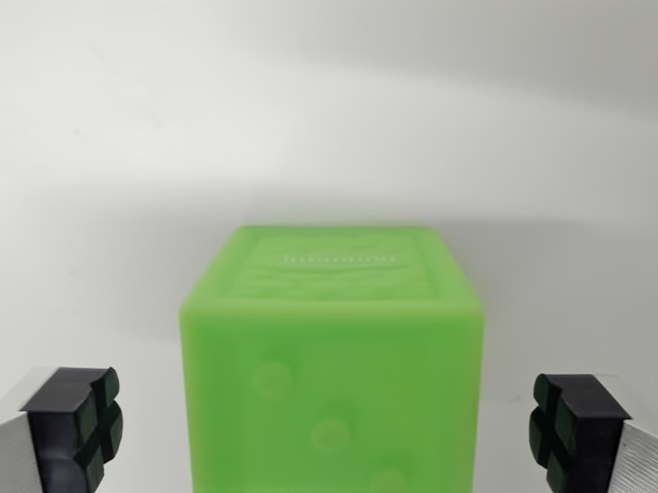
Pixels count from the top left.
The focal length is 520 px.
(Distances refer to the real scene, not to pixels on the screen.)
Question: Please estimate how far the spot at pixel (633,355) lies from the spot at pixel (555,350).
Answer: Approx. 0.022 m

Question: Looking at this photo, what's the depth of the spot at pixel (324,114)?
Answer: Approx. 0.132 m

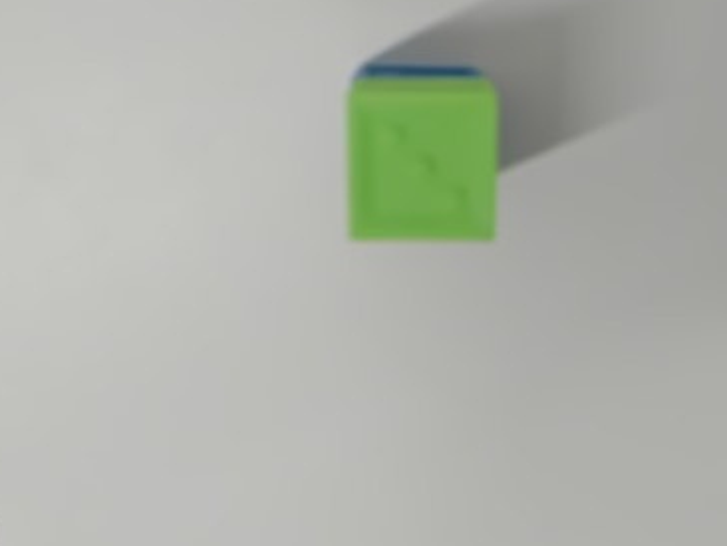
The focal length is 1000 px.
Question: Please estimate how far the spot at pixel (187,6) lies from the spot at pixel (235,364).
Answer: Approx. 0.170 m

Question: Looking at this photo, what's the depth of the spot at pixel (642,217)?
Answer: Approx. 0.463 m

